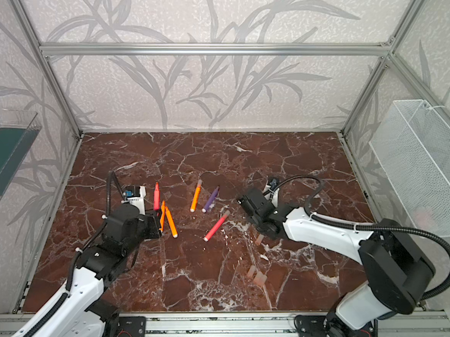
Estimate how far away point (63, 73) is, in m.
1.05
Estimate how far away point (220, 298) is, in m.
0.81
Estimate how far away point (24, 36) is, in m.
0.91
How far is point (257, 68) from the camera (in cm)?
105.5
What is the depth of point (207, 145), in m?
1.19
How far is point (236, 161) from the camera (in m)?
1.14
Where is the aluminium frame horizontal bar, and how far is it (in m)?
(45, 48), 0.955 m
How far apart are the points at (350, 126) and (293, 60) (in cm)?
43.9
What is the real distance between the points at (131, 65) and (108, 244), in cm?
67.2
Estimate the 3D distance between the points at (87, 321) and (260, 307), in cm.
45.7
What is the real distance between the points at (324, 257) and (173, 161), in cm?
63.3
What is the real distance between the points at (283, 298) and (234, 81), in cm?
76.6
